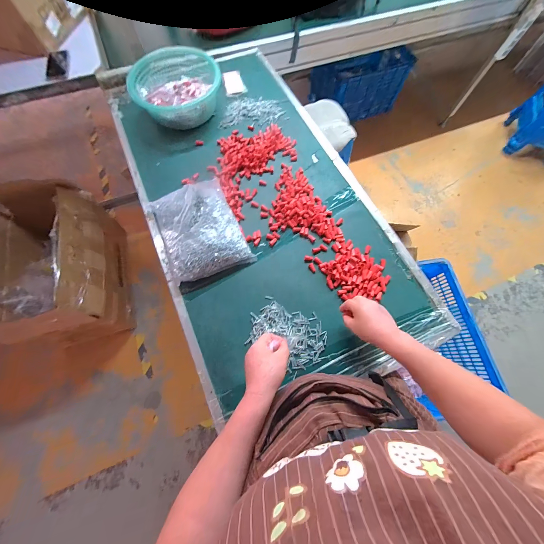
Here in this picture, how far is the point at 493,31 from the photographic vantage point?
145.8cm

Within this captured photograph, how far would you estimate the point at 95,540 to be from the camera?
1009mm

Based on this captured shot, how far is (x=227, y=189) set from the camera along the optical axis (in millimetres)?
697

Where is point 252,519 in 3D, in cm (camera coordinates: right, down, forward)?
(-1.6, 19.9, 19.2)

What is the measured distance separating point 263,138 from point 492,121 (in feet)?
6.339

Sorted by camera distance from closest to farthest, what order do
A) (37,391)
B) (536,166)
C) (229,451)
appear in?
(229,451) < (37,391) < (536,166)

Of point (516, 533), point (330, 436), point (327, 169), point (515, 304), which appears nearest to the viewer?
point (516, 533)

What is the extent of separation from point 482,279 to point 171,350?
6.157 feet

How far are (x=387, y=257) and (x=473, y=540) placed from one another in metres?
0.575

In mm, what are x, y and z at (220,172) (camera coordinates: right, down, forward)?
(-156, -300, 722)

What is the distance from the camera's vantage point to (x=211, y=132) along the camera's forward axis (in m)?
0.784

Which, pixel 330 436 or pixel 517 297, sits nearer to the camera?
pixel 330 436

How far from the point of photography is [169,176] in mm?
720

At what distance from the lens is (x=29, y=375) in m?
1.067

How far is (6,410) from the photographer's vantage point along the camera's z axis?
1.029 metres

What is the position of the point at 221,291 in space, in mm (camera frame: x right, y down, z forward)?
(-128, 49, 607)

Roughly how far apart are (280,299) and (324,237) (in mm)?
210

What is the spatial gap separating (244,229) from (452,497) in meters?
0.611

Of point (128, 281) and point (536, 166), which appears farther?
point (536, 166)

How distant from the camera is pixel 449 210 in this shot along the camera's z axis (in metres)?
1.584

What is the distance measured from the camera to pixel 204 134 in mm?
780

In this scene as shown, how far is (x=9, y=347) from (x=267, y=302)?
3.917 feet

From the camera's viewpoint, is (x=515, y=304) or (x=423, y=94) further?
(x=423, y=94)
